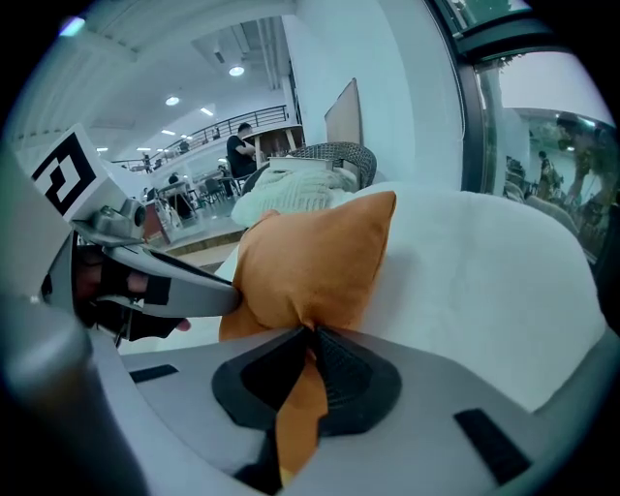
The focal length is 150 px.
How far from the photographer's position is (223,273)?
0.29 metres

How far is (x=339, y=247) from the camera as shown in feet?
0.34

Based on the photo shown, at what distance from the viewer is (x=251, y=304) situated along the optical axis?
11.9cm

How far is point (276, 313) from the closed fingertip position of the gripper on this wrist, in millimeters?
20

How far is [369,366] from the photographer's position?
0.05 m

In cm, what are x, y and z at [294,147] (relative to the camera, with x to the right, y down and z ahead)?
(-15.9, -107.1, 129.1)

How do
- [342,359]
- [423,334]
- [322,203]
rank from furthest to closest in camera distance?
[322,203]
[423,334]
[342,359]

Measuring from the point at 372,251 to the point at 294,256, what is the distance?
0.06 meters

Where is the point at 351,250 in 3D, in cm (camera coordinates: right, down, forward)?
(3.0, -0.2, 10.2)

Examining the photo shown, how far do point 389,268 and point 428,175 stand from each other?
0.41 metres

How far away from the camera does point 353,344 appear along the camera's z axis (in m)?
0.07

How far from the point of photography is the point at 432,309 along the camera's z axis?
0.417 feet

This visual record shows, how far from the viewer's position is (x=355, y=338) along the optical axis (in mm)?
82

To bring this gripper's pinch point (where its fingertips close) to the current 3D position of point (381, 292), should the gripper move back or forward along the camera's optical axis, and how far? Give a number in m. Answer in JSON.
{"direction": "forward", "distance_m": 0.046}

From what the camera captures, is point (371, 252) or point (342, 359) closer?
point (342, 359)

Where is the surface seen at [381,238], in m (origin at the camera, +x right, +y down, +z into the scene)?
(0.055, -0.011, 0.105)

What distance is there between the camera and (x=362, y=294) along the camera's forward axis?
0.11 meters

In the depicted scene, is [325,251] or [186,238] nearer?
[325,251]

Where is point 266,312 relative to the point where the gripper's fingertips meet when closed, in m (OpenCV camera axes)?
(-0.028, -0.005, 0.005)

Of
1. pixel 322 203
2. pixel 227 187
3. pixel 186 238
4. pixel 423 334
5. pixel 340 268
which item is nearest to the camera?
pixel 340 268

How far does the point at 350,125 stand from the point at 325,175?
59.1 cm

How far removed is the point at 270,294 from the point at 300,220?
0.06 m

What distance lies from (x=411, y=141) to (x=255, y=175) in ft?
2.07

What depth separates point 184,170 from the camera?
4.40m

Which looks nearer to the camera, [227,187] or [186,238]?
[186,238]

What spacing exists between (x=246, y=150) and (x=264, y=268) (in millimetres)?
2224

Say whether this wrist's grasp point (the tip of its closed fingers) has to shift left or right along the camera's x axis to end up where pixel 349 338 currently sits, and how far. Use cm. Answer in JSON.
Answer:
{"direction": "right", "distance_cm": 3.2}
